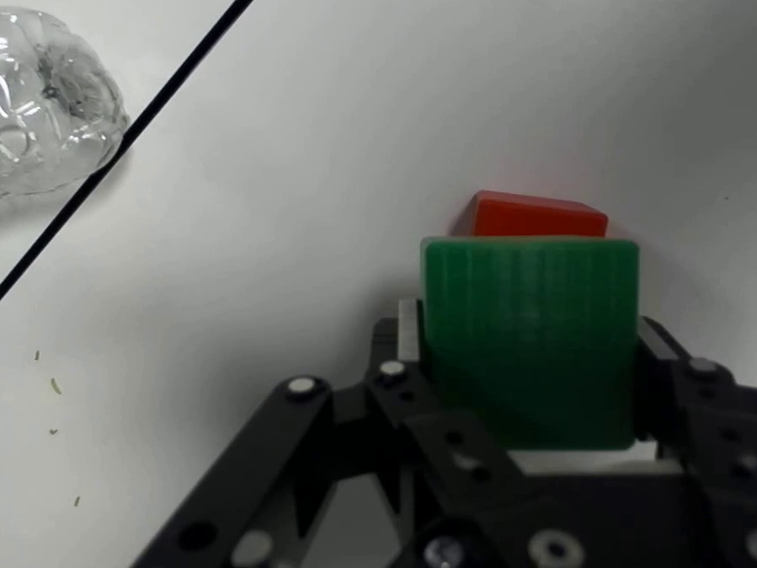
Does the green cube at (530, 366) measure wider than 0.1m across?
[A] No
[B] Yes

[A] No

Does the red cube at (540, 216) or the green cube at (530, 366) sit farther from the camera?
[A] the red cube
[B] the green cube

[A] the red cube

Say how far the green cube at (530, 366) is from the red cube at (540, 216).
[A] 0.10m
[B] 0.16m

[A] 0.10m

